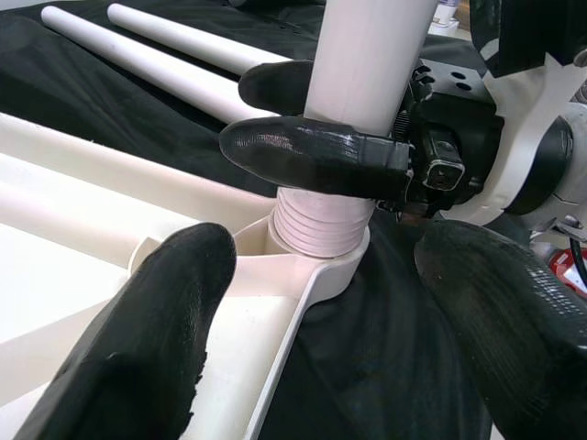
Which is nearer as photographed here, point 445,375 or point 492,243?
point 492,243

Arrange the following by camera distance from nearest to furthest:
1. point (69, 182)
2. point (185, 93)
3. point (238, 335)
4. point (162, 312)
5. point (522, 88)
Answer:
1. point (162, 312)
2. point (522, 88)
3. point (238, 335)
4. point (69, 182)
5. point (185, 93)

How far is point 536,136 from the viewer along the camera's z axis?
132mm

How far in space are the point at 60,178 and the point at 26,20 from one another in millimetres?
326

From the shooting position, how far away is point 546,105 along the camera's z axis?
0.123 meters

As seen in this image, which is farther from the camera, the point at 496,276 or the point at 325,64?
the point at 325,64

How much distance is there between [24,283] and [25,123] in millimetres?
115

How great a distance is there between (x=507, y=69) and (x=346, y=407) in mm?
162

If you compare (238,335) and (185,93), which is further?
(185,93)

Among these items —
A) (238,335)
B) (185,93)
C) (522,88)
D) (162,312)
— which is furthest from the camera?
(185,93)

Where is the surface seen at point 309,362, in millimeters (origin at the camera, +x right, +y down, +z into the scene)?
(6, 76, 198)

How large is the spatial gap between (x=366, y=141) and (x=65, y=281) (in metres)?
0.178

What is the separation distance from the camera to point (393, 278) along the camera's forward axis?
0.826 feet

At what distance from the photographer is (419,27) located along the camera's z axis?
0.434 ft

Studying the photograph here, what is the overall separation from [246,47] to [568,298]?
15.24 inches

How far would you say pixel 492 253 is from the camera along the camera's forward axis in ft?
0.243

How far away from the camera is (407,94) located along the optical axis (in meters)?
0.154

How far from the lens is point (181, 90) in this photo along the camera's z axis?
338mm

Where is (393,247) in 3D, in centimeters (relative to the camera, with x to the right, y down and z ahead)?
(7.0, 2.0, 27.2)

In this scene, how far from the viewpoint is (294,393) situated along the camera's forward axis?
0.601 ft

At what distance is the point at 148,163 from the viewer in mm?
238

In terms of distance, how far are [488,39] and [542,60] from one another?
0.019m

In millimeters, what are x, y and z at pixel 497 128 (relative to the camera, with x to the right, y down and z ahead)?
(75, -34, 138)
